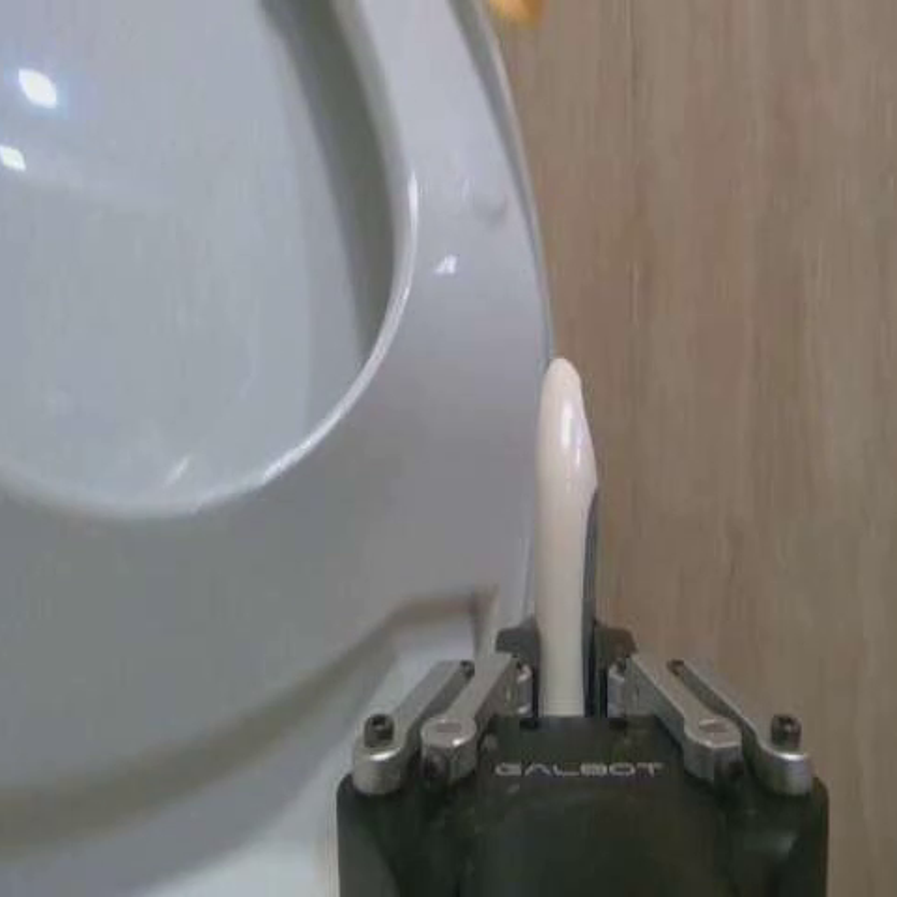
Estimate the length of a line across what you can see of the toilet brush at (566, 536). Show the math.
Physical size ≈ 1.6 cm
Edges: (535, 536), (589, 537)
Apparent size = sqrt((589 - 535)^2 + (537 - 536)^2) = 54 px
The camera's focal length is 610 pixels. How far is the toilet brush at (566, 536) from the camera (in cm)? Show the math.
Distance from the camera = focal length * physical size / apparent size = 610 * 1.6 / 54 = 18.1 cm
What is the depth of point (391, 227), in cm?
29.2
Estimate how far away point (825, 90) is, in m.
0.537
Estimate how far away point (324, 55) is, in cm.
31.2
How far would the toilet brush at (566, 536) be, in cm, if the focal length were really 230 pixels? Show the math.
Distance from the camera = focal length * physical size / apparent size = 230 * 1.6 / 54 = 6.8 cm
